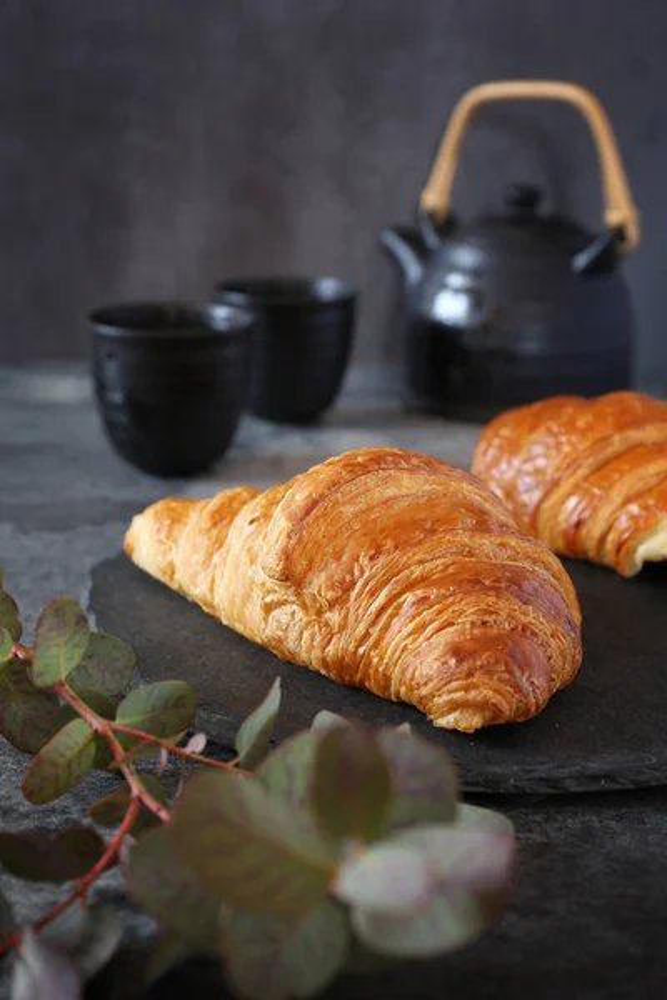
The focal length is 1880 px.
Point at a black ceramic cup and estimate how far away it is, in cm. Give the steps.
Pixel: (170, 382)
Endpoints: (167, 302), (174, 475)
Apparent size = sqrt((174 - 167)**2 + (475 - 302)**2) = 173 px
True size ~ 8.1 cm
Distance from the camera = focal length * true size / apparent size = 1880 * 8.1 / 173 = 88.0 cm
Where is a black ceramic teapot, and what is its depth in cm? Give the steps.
Pixel: (516, 284)
Endpoints: (486, 417), (556, 84)
Apparent size = sqrt((556 - 486)**2 + (417 - 84)**2) = 340 px
True size ~ 17.4 cm
Distance from the camera = focal length * true size / apparent size = 1880 * 17.4 / 340 = 96.2 cm
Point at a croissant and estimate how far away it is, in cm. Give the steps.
Pixel: (379, 582)
Endpoints: (139, 515), (579, 642)
Apparent size = sqrt((579 - 139)**2 + (642 - 515)**2) = 458 px
True size ~ 15.9 cm
Distance from the camera = focal length * true size / apparent size = 1880 * 15.9 / 458 = 65.3 cm
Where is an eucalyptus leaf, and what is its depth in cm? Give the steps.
Pixel: (249, 845)
Endpoints: (182, 795), (320, 899)
Apparent size = sqrt((320 - 182)**2 + (899 - 795)**2) = 173 px
True size ~ 4.6 cm
Distance from the camera = focal length * true size / apparent size = 1880 * 4.6 / 173 = 50.0 cm
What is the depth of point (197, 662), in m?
0.672
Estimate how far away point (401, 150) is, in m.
1.063
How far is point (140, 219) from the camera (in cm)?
105.5
